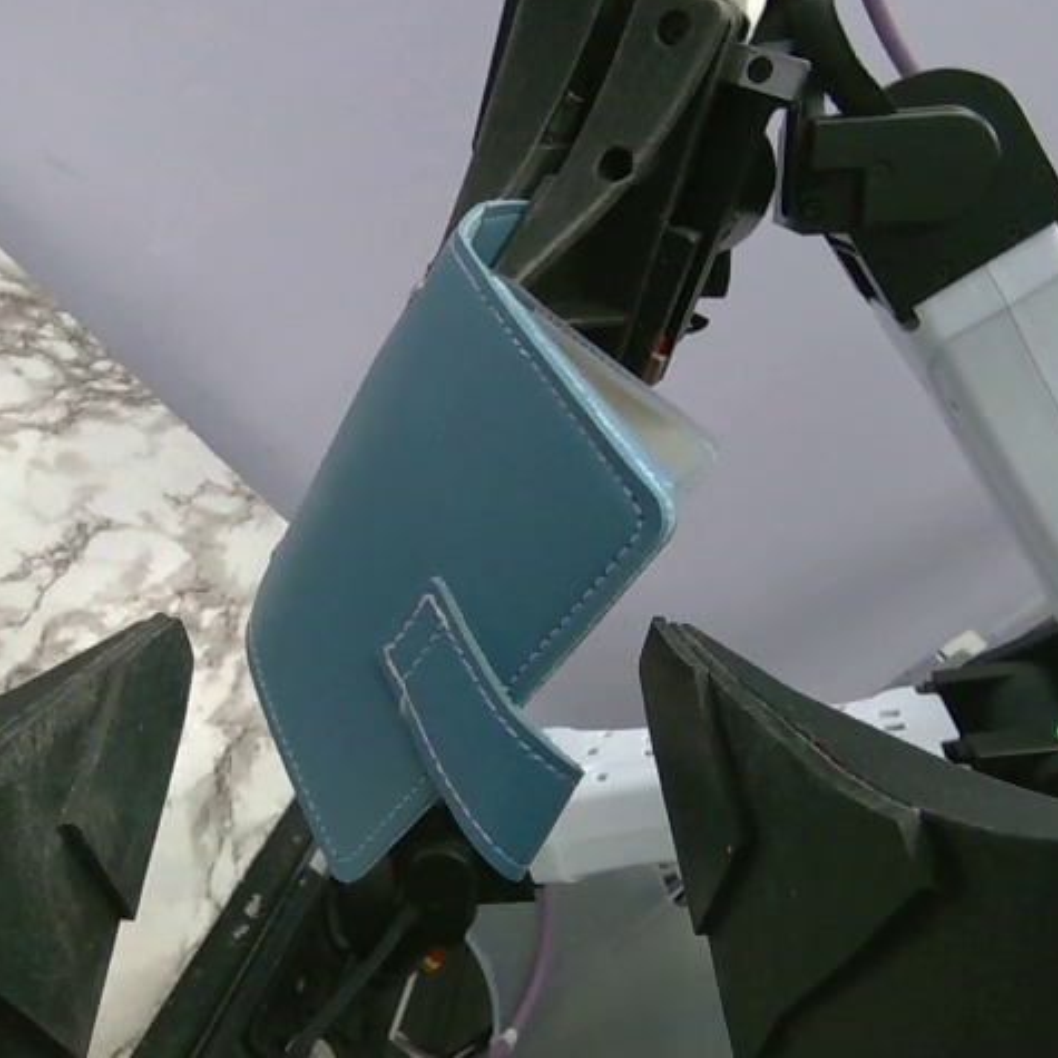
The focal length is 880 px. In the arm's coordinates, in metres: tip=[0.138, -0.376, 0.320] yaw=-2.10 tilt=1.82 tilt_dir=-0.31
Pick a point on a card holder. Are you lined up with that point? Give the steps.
Card holder: pixel (502, 479)
Spot straight below the gripper: (413, 644)
Gap right in the image ≈ -0.006 m (measured parallel to the ground, though from here the point appears right of the landing spot)
Gap up in the image ≈ 0.009 m
Image right, in the arm's axes = (cos(yaw), sin(yaw)) = (cos(-2.10), sin(-2.10)) = (-0.505, -0.863)
Image up, in the arm's axes = (-sin(yaw), cos(yaw)) = (0.863, -0.505)
Move = gap right * image right + gap up * image up = -0.006 * (-0.505, -0.863) + 0.009 * (0.863, -0.505) = (0.011, 0.001) m
Target = tip + move = (0.138, -0.376) + (0.011, 0.001) = (0.149, -0.375) m
Distance to move = sqrt(0.011^2 + 0.001^2) = 0.011 m
Lined up (within 0.02 m)? 0.011 < 0.02, so yes
